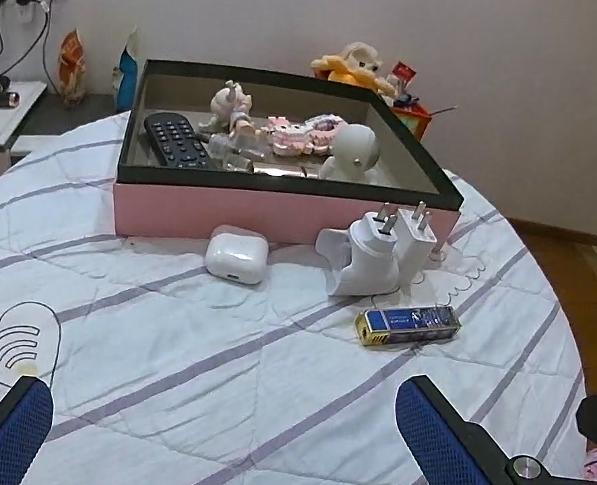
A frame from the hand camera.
Measured point to point, the white earbud case at pixel x=235, y=254 and the white charger at pixel x=419, y=237 are 13.6 cm apart.
Looking at the white charger at pixel x=419, y=237 and the black remote at pixel x=172, y=139, the camera sits closer to the white charger.
Between the white round toy at pixel x=355, y=149 and the spot at pixel x=478, y=443, the nearer to the camera turns out to be the spot at pixel x=478, y=443.
Looking through the camera, the white plug adapter at pixel x=365, y=261 is about 28.6 cm away.
The depth at the round quilt-covered table at pixel x=230, y=423 is 20.4 cm.
